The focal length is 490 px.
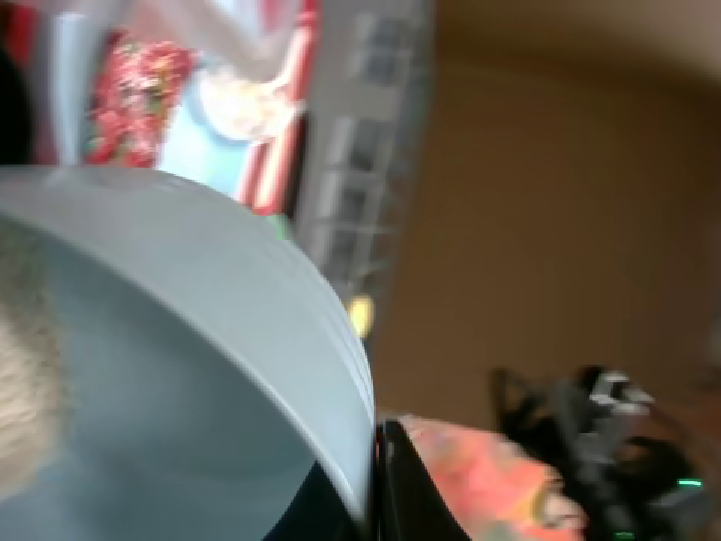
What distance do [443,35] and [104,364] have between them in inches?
38.25

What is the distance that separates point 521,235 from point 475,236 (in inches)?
3.95

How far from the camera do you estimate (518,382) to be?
573 millimetres

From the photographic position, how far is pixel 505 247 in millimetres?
1051

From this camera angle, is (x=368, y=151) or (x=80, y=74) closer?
(x=80, y=74)

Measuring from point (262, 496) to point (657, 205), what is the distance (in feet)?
3.68

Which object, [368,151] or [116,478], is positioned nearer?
[116,478]

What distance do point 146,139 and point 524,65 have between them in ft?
3.07

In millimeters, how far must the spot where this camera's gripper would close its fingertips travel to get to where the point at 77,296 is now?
80

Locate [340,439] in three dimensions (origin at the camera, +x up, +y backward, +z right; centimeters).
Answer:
(-2.4, -7.0, -0.3)

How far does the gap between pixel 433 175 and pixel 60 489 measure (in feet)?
3.25

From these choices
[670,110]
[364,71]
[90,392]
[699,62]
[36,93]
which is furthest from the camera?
[670,110]

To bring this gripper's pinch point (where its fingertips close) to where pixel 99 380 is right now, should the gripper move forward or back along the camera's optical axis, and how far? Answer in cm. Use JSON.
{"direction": "forward", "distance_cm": 3.4}

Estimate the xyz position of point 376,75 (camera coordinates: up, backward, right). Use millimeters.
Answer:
(181, -453, 15)

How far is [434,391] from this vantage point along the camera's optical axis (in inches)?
42.90

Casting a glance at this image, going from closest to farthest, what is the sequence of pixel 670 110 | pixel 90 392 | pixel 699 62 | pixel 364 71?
pixel 90 392
pixel 364 71
pixel 699 62
pixel 670 110

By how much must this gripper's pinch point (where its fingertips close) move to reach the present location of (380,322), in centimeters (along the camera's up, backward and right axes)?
(-7.7, -95.2, 4.3)

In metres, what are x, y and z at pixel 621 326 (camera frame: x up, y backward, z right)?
(-0.123, -1.045, 0.571)

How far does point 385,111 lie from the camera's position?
455mm

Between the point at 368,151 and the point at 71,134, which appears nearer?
the point at 71,134

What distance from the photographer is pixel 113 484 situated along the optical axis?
0.13 meters

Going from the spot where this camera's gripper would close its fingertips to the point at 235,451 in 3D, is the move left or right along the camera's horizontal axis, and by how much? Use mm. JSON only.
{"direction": "left", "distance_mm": 35}

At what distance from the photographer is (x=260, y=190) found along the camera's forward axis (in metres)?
0.42

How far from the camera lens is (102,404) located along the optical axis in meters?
0.13

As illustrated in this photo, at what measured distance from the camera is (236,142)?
336 mm

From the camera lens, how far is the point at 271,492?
0.434ft

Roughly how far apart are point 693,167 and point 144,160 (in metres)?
1.12
